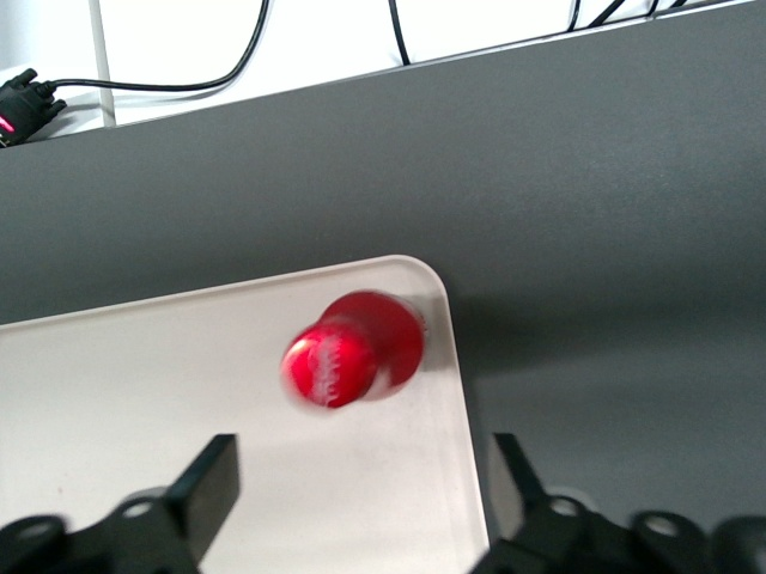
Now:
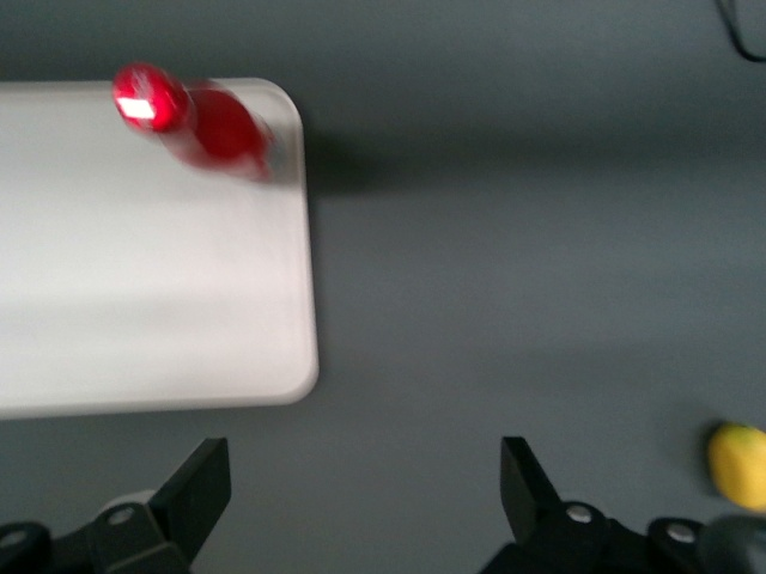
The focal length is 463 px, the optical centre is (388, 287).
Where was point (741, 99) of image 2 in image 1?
out of view
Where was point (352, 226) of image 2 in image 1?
[526, 410]
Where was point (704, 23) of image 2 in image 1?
out of view
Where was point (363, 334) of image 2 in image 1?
hidden
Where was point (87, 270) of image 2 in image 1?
hidden
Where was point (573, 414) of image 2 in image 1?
out of view
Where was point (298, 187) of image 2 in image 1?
[452, 370]
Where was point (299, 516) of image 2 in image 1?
out of view
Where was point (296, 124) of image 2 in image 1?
[440, 296]
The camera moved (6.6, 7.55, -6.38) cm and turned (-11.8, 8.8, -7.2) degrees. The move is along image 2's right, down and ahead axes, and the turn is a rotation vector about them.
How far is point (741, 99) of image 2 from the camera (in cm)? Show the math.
Match in image 1: out of view, so can't triangulate
Depth by eye ≈ 38.8 cm
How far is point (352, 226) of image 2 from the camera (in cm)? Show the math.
Match in image 1: (526, 410)
Lens distortion: small
Corrected for the turn = (526, 410) rotated by (11.8, -8.8, 7.2) degrees = (439, 321)
Disparity in y = 321 − 226 = 95 px
Pixels from centre = 321 − 287 = 34 px
Depth = (focal length × move down − pixels from centre × move ahead) / disparity = (463 × 7.55 − 34 × (-6.38)) / 95 = (3495.65 − (-216.92)) / 95 = 3712.57 / 95 = 39.1 cm
